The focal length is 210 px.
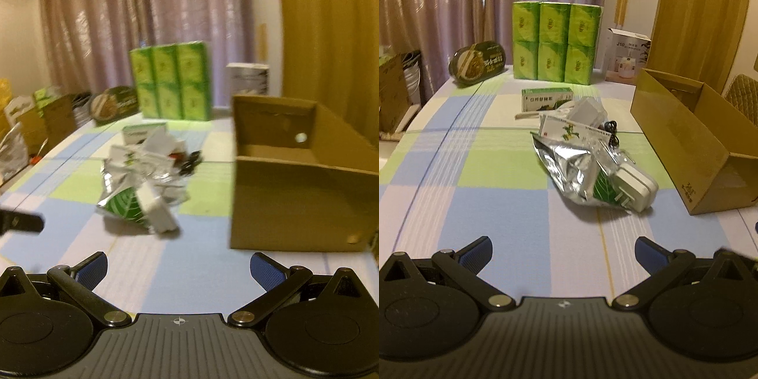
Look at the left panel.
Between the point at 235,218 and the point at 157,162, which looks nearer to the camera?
the point at 235,218

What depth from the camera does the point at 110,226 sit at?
0.368 m

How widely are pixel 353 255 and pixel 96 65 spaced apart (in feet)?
6.093

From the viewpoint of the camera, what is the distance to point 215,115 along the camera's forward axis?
75.1cm

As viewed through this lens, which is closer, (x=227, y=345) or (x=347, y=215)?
(x=227, y=345)

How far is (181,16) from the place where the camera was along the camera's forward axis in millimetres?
1130

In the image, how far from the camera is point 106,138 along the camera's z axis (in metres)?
0.655

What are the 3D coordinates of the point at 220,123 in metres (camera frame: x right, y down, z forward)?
(0.102, -0.216, 0.693)

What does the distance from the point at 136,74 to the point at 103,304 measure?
2.477ft

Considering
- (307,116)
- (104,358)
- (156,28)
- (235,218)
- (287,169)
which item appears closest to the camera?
(104,358)

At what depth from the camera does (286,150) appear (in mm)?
511

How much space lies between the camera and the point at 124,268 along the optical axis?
0.294m

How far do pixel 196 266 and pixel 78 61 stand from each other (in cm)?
185.3

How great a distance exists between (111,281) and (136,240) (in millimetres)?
83

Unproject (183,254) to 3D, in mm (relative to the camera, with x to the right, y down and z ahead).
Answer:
(-8, 93, 308)

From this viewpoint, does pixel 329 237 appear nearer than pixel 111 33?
Yes

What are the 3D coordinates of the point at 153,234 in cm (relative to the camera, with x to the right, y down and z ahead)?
(-5.7, 7.2, 34.3)

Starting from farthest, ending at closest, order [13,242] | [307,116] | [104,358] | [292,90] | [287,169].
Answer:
[292,90]
[307,116]
[13,242]
[287,169]
[104,358]

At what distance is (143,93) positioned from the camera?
2.303ft

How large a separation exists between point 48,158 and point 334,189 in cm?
74.4

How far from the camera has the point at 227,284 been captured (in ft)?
0.853

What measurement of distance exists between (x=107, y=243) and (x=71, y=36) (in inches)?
72.40

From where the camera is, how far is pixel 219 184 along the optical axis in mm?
439
